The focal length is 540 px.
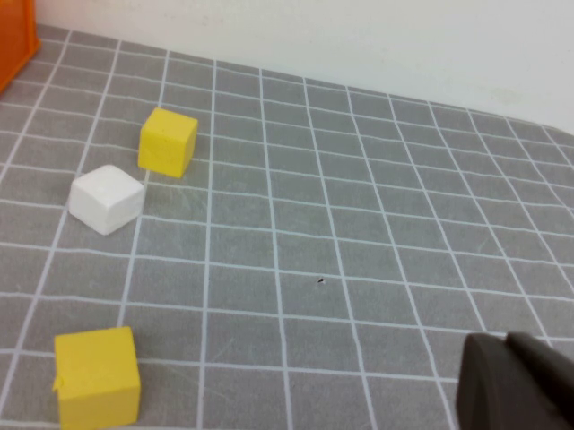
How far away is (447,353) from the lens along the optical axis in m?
0.380

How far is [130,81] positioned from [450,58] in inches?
14.07

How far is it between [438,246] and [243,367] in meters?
0.218

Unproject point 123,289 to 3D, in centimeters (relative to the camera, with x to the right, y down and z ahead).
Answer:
(-10.3, 4.0, 34.9)

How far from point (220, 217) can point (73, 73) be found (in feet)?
0.732

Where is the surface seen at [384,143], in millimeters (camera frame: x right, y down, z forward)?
(103, -87, 569)

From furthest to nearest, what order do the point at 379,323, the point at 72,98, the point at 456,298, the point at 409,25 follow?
the point at 409,25
the point at 72,98
the point at 456,298
the point at 379,323

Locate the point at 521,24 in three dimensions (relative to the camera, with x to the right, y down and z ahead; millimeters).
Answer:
(260, -224, 606)

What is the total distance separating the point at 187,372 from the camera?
1.040ft

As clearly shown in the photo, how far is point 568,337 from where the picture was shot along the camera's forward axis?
0.423 metres

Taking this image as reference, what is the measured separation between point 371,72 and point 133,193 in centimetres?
36.3

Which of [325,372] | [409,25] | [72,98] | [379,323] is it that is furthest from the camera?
[409,25]

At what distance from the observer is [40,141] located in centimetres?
43.3

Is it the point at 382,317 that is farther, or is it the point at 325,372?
the point at 382,317

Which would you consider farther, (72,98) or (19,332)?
(72,98)

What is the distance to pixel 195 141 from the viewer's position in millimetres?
461

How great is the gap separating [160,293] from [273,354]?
83mm

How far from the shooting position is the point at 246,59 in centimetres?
61.6

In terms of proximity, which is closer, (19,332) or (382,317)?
(19,332)

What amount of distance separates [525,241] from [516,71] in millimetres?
246

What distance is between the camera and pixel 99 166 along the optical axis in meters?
0.430

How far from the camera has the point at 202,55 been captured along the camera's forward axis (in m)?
0.609

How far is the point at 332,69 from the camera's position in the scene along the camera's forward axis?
0.629 meters
